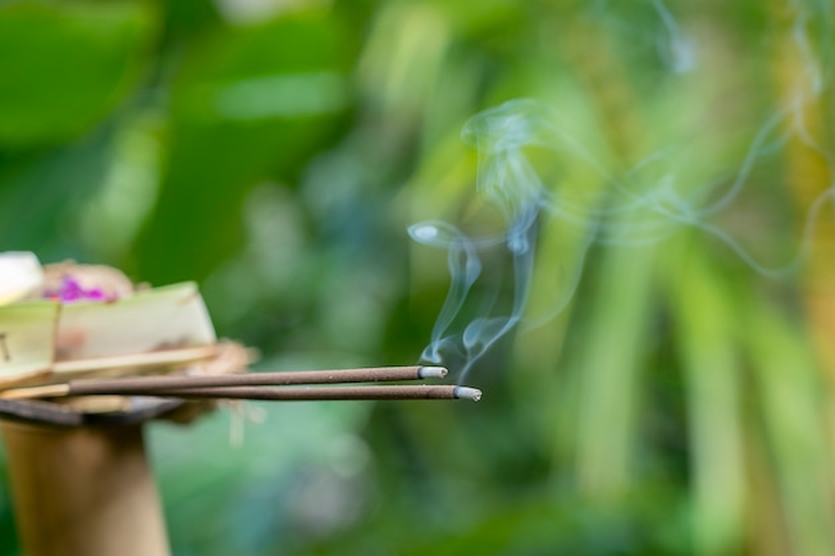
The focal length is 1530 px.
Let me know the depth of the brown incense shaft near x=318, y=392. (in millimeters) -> about 439 mm
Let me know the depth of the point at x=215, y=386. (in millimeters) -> about 461 mm
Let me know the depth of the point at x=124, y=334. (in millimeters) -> about 512 mm
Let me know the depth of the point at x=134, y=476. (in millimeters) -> about 524 mm
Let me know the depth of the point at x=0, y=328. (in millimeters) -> about 494 mm
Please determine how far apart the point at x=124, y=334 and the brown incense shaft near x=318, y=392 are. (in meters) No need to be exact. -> about 0.10 m
